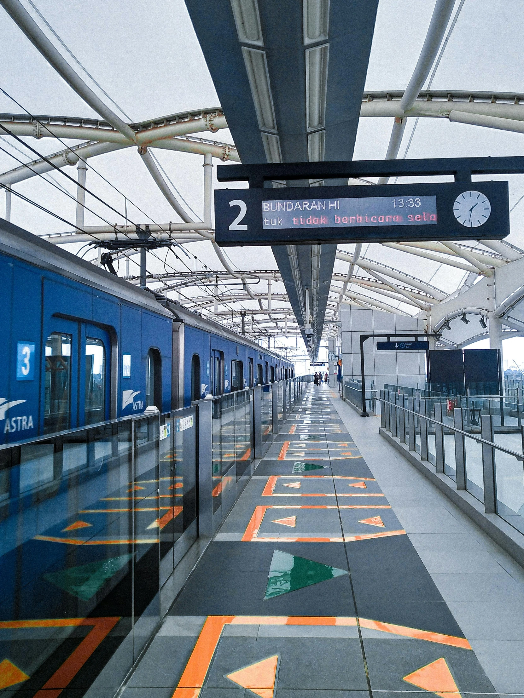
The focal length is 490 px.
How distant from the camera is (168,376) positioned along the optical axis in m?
8.75

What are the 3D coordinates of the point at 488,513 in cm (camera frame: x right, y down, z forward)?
(254, 185, 553)

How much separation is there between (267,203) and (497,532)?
13.7 feet

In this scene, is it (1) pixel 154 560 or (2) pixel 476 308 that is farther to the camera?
(2) pixel 476 308

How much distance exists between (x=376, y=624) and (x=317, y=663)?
653mm

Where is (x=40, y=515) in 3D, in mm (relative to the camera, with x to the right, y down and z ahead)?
(-949, 712, 2111)

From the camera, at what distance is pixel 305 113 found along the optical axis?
18.2 ft

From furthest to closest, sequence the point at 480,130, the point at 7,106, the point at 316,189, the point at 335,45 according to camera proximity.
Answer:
the point at 480,130, the point at 7,106, the point at 316,189, the point at 335,45

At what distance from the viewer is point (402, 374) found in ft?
111

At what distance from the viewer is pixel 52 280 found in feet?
15.8

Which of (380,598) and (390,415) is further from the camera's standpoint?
(390,415)

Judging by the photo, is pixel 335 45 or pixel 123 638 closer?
pixel 123 638

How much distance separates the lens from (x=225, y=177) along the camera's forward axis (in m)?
5.55

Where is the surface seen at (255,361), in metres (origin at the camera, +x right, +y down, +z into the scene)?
(-0.28, 0.55, 21.41)

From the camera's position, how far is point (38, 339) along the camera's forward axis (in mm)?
4523

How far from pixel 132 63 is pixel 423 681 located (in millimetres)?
11298

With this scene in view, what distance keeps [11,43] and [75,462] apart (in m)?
10.2

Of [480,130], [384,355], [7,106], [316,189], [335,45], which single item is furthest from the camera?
[384,355]

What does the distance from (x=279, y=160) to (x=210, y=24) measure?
10.1 feet

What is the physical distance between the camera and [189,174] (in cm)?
1692

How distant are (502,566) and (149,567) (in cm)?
316

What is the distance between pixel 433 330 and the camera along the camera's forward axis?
32.3 meters

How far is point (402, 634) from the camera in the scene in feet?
10.9
